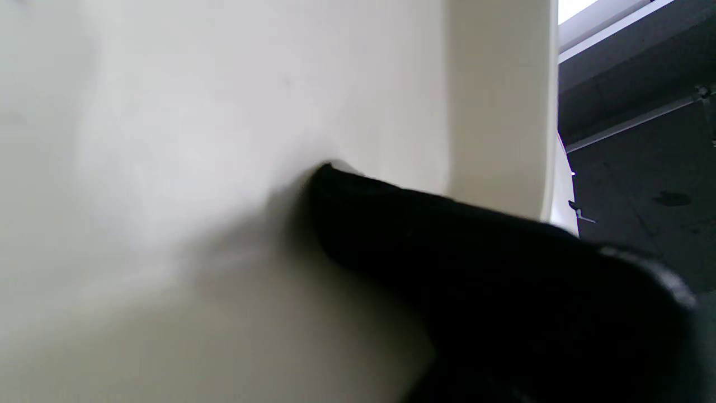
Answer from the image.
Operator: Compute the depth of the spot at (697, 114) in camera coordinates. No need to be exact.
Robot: 2.1 m.
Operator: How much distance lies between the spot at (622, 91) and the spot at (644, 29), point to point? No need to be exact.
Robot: 0.5 m.
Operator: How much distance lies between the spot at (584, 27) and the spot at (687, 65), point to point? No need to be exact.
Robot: 0.8 m.
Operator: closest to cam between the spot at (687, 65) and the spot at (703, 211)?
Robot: The spot at (703, 211).
